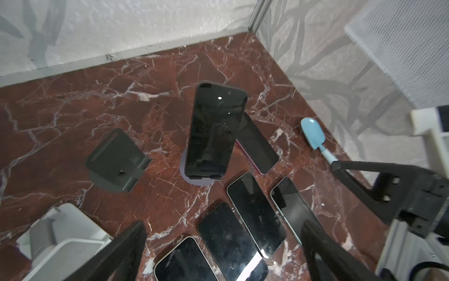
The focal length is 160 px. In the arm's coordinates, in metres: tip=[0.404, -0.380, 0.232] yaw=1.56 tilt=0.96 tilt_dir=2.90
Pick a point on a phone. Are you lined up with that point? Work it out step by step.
Phone: pixel (215, 131)
Where the gripper would land, going straight down: (185, 224)
Offset right in the picture: about 0.018 m
Offset up in the picture: about 0.114 m
Picture right, in the arm's axes = (cos(yaw), sin(yaw)) = (cos(1.56), sin(1.56)) = (0.011, 1.000)
Picture up, in the arm's axes = (-sin(yaw), cos(yaw)) = (-1.000, 0.011)
Move = offset right * picture right + offset up * picture up = 0.018 * (0.011, 1.000) + 0.114 * (-1.000, 0.011) = (-0.114, 0.019) m
Target = tip + move = (0.404, -0.380) + (-0.114, 0.019) = (0.290, -0.361) m
Length of the move = sqrt((-0.114)^2 + 0.019^2) = 0.116 m
Lined up (within 0.02 m)? 0.116 >= 0.02, so no
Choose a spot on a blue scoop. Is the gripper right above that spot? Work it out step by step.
Blue scoop: pixel (313, 134)
Where the gripper would land, going straight down: (185, 224)
Offset right in the picture: about 0.334 m
Offset up in the picture: about 0.213 m
Picture right, in the arm's axes = (cos(yaw), sin(yaw)) = (cos(1.56), sin(1.56)) = (0.011, 1.000)
Picture up, in the arm's axes = (-sin(yaw), cos(yaw)) = (-1.000, 0.011)
Move = offset right * picture right + offset up * picture up = 0.334 * (0.011, 1.000) + 0.213 * (-1.000, 0.011) = (-0.209, 0.336) m
Target = tip + move = (0.404, -0.380) + (-0.209, 0.336) = (0.195, -0.044) m
Length of the move = sqrt((-0.209)^2 + 0.336^2) = 0.396 m
Lined up (within 0.02 m)? 0.396 >= 0.02, so no
